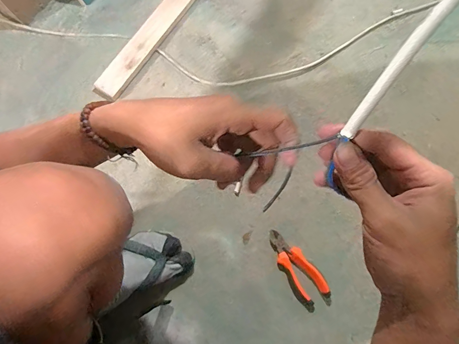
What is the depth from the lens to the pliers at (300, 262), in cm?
61.3
